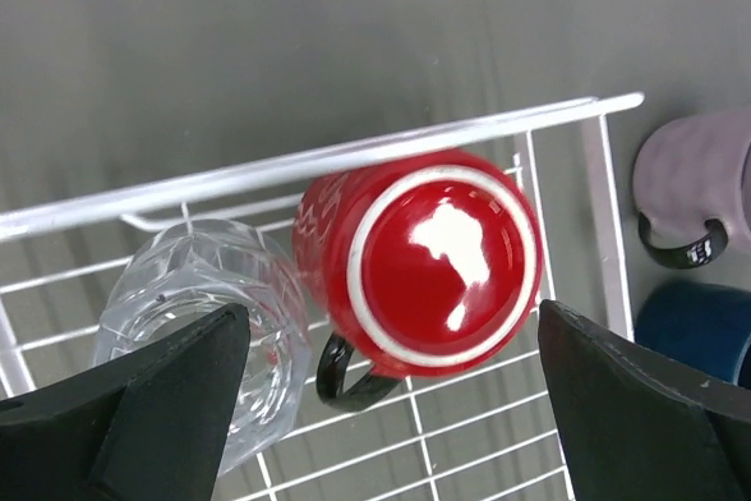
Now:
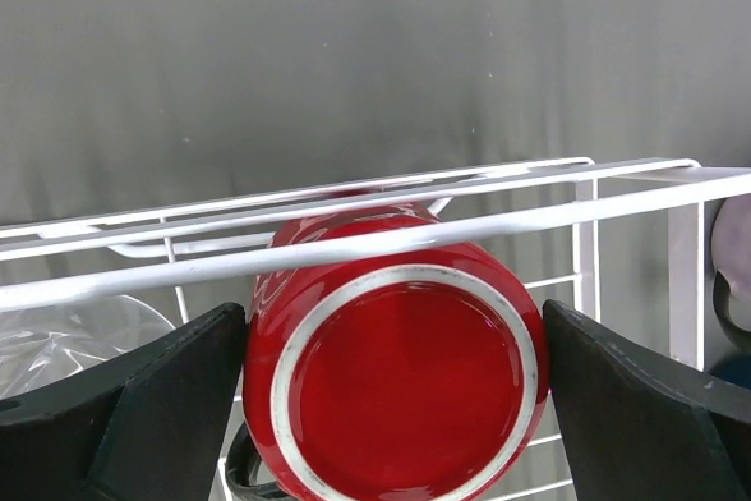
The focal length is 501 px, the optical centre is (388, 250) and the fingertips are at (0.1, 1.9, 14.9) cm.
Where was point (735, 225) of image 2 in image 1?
[649, 171]
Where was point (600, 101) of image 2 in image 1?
[527, 76]
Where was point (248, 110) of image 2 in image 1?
[236, 103]
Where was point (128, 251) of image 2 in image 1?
[142, 223]
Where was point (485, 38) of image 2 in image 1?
[430, 33]
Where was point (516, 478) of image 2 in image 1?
[494, 396]
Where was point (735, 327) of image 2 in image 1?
[656, 249]
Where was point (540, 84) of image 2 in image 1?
[477, 66]
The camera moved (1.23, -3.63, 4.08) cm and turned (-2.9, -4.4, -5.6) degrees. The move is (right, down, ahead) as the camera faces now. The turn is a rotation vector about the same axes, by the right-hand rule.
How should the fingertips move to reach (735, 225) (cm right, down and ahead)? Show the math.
Match in image 1: (649, 171)
Lens distortion: small
Without the rotation = (649, 171) rotated by (2.9, 4.4, 5.6) degrees = (711, 170)
Parallax in y = 170 - 225 = -55 px
Pixels from centre = 170 - 250 = -80 px
Depth = (focal length * move down - pixels from centre * move ahead) / parallax = (501 * (-3.63) - (-80) * 4.08) / (-55) = (-1818.63 - (-326.4)) / (-55) = -1492.23 / (-55) = 27.1 cm
Right of the camera ≈ 19.0 cm
Down from the camera ≈ -1.4 cm
Offset = (right, down, depth) - fingertips = (19.0, -1.4, 27.1) - (0.1, 1.9, 14.9) = (18.9, -3.3, 12.2) cm
Between the fingers? no
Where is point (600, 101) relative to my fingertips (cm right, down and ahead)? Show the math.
Match in image 1: (527, 76)
Lens distortion: small
Without the rotation = (527, 76) rotated by (2.9, 4.4, 5.6) degrees = (591, 59)
Parallax in y = 59 - 101 = -42 px
Pixels from centre = 59 - 250 = -191 px
Depth = (focal length * move down - pixels from centre * move ahead) / parallax = (501 * (-3.63) - (-191) * 4.08) / (-42) = (-1818.63 - (-779.28)) / (-42) = -1039.35 / (-42) = 24.7 cm
Right of the camera = (x - centre x) * depth / focal length = (600 - 388) * 24.7 / 501 = 10.5 cm
Down from the camera = (y - centre y) * depth / focal length = (101 - 250) * 24.7 / 501 = -7.3 cm
Offset = (right, down, depth) - fingertips = (10.5, -7.3, 24.7) - (0.1, 1.9, 14.9) = (10.4, -9.2, 9.8) cm
Between the fingers? no
